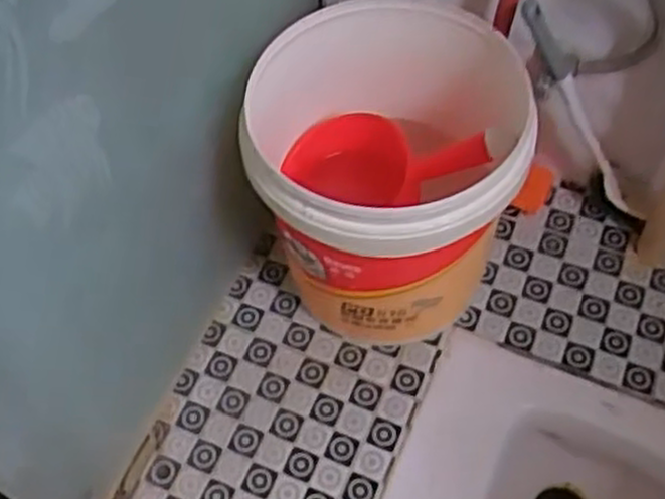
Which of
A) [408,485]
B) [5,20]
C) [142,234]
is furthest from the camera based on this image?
[408,485]

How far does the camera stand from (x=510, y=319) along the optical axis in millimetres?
1029

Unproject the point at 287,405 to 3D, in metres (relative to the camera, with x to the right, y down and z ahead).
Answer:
(-0.054, 0.188, 0.972)

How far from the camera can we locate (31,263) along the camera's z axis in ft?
2.063

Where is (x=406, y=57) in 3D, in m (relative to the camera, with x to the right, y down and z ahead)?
(0.088, -0.226, 0.952)

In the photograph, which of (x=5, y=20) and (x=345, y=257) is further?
(x=345, y=257)

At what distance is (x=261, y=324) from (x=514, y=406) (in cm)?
33.0

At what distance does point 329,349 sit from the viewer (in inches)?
39.84

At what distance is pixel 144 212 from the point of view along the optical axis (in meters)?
0.759

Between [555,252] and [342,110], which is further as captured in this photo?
[555,252]

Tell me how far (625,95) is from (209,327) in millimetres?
584

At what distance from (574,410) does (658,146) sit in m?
0.344

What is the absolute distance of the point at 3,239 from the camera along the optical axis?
599 mm

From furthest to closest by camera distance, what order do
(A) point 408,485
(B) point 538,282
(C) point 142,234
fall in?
(B) point 538,282, (A) point 408,485, (C) point 142,234

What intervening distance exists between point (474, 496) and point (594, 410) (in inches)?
6.88

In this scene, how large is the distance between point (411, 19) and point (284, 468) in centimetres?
53.2

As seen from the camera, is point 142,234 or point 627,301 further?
point 627,301

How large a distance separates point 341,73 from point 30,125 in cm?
44.6

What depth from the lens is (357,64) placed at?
3.126 feet

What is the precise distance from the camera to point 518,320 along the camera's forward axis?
1.030 m

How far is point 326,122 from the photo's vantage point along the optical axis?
989 mm

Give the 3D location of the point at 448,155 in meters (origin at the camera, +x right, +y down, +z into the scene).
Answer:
(0.124, -0.101, 0.868)

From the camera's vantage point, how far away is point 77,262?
67.0 centimetres
